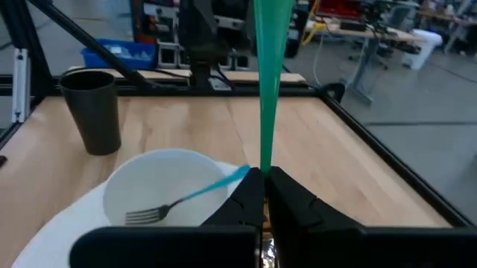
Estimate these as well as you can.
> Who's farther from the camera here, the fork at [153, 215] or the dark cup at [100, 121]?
dark cup
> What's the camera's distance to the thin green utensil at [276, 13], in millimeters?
86
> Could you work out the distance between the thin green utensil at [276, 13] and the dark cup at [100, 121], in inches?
14.9
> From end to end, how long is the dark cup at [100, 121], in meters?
0.142
